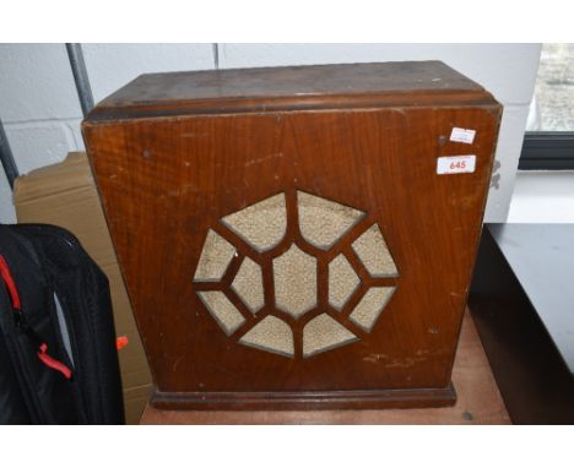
Looking at this photo, what's the depth of the cabinet top panel at (290,91)? No need to be exact. 75 cm
What's the z-distance of point (52,244) from the camera? No need to be exact. 87 cm
Give the depth of the white paper tag at (456,164) relative to the camera. No need to be exact. 74 cm
how far the cabinet base plinth at (308,401) from the white paper tag at (456,164)
No need to be exact. 39 cm
Need depth of the cabinet base plinth at (308,401) from the camera. No need to be exact. 92 cm
I'd like to know which is nearer the camera: point (421,396) or point (0,196). point (421,396)
In this picture, how far from the camera is point (202,212)? No need to be exact. 77 cm
